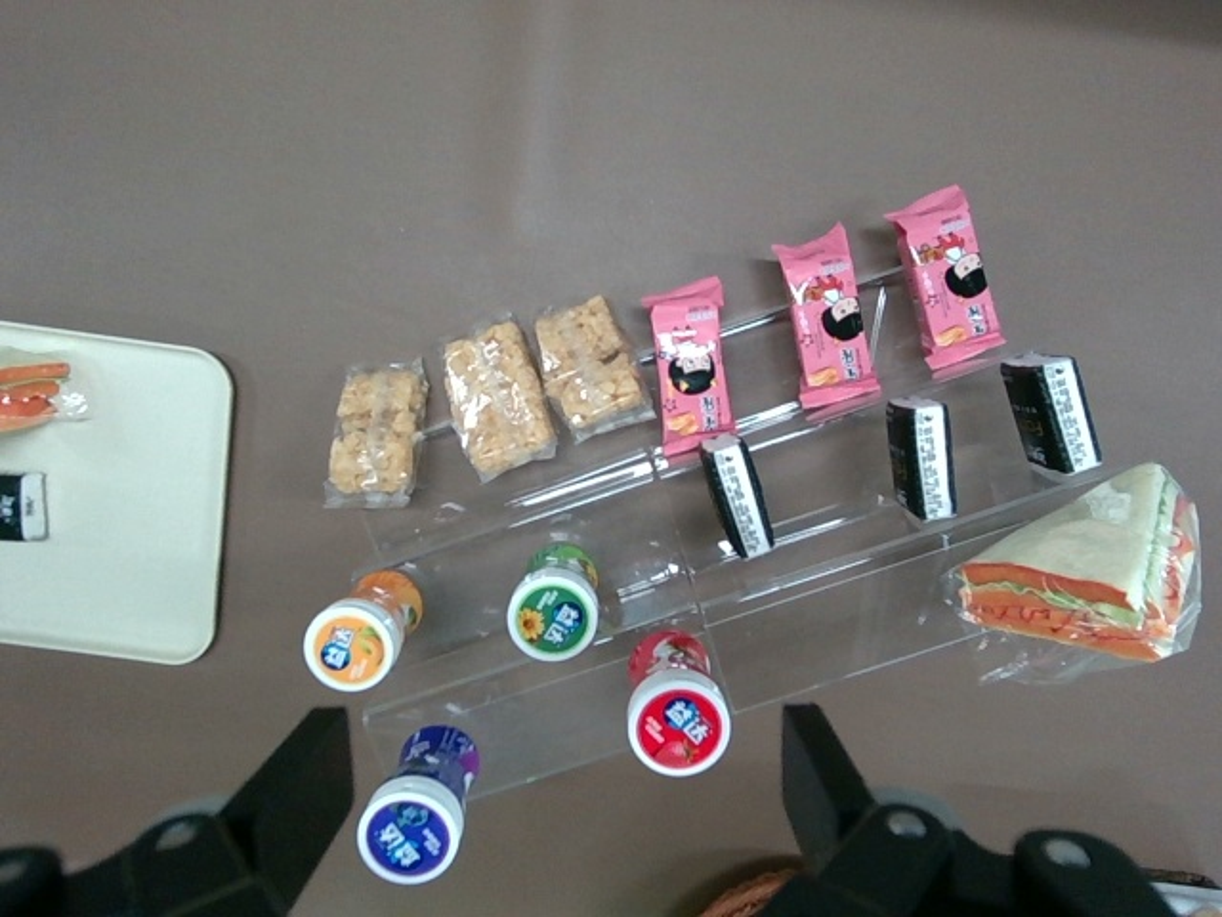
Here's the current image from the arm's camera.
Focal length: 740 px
Is the green gum small enough across to fit a 0.14 meters opening? Answer in JSON.

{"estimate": true}

I'm trying to figure out if the red bottle at (673, 713) or the tabletop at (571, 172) is closer to the camera. Which? Answer in JSON.

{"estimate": "red bottle"}

What's the distance to the orange bottle at (358, 631) from the camera position in m? Roughly is fine. Answer in JSON.

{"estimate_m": 0.44}

